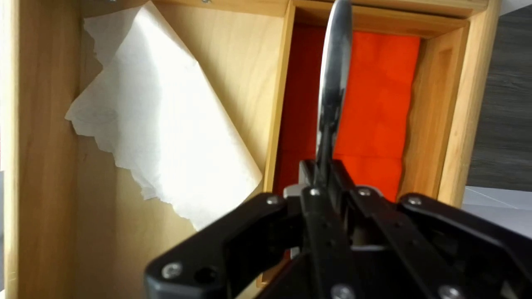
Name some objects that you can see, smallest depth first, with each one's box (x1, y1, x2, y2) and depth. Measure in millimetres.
1. white paper: [66, 2, 262, 230]; 314 mm
2. red cloth: [274, 25, 420, 201]; 318 mm
3. wooden drawer: [0, 0, 500, 299]; 333 mm

